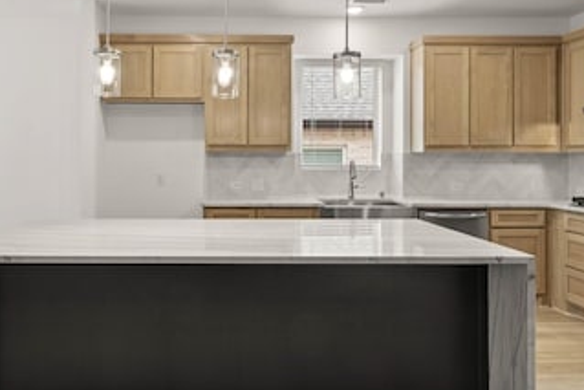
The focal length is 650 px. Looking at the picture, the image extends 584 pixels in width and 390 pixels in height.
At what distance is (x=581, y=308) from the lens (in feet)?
17.4

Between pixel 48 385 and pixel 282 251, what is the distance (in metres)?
1.24

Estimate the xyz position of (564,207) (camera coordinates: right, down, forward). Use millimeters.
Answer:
(2126, 88, 5393)

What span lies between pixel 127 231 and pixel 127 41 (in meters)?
2.94

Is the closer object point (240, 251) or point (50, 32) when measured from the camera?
point (240, 251)

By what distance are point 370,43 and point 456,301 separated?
3.59 meters

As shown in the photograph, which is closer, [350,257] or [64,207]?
[350,257]

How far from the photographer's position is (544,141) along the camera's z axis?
587cm

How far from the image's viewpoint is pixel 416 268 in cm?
292

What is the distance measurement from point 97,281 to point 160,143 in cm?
324

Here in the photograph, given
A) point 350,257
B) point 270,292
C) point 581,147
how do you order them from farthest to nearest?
1. point 581,147
2. point 270,292
3. point 350,257

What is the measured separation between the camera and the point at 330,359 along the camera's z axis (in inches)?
114

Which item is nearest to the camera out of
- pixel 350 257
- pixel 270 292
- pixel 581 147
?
pixel 350 257

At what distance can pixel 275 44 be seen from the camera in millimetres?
5591

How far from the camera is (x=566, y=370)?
401cm

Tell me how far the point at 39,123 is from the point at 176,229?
11.6 ft

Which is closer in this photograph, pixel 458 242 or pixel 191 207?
pixel 458 242

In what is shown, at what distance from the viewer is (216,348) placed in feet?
9.31

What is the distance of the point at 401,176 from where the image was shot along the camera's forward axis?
615 centimetres

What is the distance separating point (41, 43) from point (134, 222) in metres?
3.39

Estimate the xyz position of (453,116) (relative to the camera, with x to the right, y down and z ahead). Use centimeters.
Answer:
(138, -69, 577)

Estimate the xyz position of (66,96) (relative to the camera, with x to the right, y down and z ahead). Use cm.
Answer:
(-217, -95, 597)

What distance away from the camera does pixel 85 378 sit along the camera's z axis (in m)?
2.78
